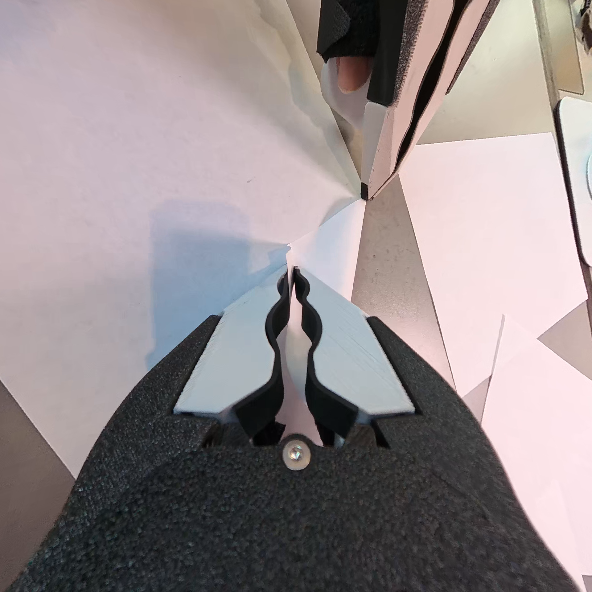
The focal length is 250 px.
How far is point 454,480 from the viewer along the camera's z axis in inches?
2.02

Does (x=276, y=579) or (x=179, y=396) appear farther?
(x=179, y=396)

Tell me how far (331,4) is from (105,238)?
14.4cm

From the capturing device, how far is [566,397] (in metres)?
0.291

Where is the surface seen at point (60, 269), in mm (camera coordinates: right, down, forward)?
(-104, -11, 109)

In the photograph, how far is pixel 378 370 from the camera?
75mm

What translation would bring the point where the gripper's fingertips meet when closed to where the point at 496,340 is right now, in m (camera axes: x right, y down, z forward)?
(0.194, 0.058, 0.088)

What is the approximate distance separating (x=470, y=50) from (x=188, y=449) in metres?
0.219

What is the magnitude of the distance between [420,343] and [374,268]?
7.4cm

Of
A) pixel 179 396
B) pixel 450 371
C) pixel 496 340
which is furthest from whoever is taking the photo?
pixel 496 340

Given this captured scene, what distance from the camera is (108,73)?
0.120 meters

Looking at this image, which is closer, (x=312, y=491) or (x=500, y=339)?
(x=312, y=491)

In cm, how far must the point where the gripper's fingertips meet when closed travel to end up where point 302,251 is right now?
1.6

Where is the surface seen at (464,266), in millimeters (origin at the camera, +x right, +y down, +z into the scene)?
(154, -27, 226)

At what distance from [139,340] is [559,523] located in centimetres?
45.4

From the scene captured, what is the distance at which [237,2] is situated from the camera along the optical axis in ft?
0.488

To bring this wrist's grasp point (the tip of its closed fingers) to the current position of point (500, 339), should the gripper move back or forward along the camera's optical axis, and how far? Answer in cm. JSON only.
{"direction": "forward", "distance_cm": 9.0}

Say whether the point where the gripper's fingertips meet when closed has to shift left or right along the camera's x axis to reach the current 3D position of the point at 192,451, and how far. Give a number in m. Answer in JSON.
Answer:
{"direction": "left", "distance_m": 0.023}

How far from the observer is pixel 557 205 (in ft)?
0.999

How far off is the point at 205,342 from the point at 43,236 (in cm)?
9.2

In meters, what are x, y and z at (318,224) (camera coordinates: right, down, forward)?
(0.015, -0.048, 0.165)

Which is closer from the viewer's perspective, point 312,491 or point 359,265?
point 312,491

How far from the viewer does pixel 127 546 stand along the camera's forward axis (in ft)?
0.132

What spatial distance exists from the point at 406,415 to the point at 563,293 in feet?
1.253

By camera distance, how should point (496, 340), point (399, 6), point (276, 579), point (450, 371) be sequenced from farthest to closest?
point (496, 340) > point (450, 371) > point (399, 6) > point (276, 579)

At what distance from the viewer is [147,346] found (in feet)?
0.398

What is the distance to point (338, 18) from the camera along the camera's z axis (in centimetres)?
10.8
